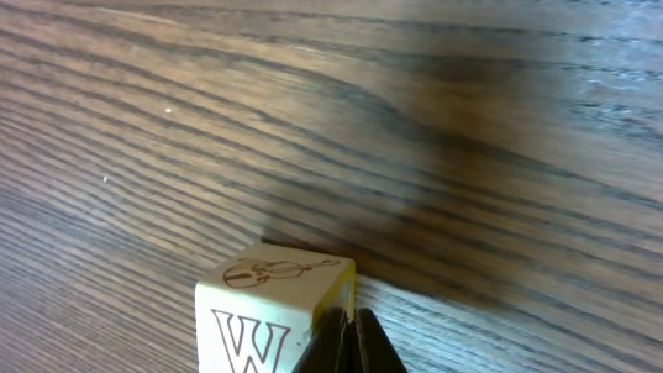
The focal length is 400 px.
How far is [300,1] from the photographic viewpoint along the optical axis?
102mm

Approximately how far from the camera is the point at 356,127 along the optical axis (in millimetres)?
103

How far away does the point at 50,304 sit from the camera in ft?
0.54

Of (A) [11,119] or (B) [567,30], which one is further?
(A) [11,119]

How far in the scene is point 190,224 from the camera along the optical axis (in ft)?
0.43

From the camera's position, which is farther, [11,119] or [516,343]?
[11,119]

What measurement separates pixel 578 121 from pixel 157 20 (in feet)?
0.38

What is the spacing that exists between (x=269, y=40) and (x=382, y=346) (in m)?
0.08

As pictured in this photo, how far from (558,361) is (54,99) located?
17.4 centimetres

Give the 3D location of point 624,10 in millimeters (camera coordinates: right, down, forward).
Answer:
(59, -35, 77)

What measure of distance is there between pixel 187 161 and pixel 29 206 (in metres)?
0.08

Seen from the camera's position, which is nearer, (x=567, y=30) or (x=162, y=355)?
(x=567, y=30)

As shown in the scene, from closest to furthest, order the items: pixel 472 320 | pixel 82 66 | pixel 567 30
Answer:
pixel 567 30 < pixel 472 320 < pixel 82 66

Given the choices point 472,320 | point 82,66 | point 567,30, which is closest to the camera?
point 567,30

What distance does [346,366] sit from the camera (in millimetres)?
76

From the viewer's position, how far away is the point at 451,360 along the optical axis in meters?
0.11

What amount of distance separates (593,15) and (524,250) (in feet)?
0.17

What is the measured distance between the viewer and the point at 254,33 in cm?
10.8

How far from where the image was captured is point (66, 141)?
143 mm

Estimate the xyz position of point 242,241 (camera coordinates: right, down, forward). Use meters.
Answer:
(-0.027, 0.017, 0.124)

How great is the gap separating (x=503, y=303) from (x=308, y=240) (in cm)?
5.4

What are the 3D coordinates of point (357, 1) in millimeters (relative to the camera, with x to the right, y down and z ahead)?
(6, -45, 96)

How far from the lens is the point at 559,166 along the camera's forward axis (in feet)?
0.29
